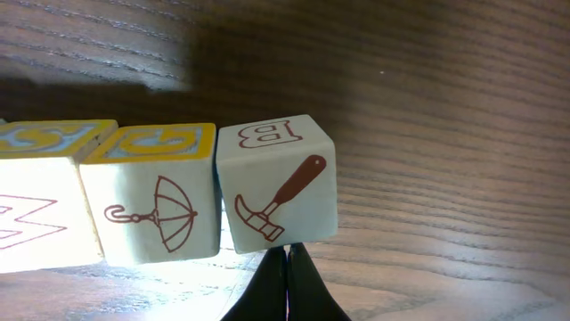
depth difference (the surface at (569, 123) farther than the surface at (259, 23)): 3 cm
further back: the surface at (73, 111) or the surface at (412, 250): The surface at (412, 250)
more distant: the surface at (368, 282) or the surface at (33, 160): The surface at (368, 282)
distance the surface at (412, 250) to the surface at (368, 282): 3 cm
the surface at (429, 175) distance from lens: 12 cm
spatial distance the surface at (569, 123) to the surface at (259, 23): 14 cm
